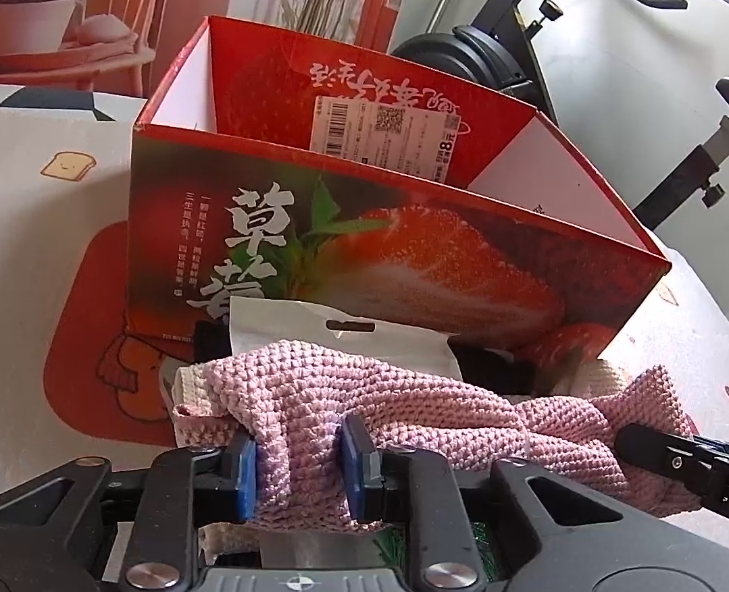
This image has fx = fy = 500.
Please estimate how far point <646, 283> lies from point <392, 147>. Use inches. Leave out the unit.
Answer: 10.1
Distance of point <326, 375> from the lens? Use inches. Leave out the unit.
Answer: 6.0
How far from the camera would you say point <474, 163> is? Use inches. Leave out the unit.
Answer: 18.4
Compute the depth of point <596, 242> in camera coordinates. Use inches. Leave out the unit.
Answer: 10.0
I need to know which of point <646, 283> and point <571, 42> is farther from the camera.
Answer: point <571, 42>
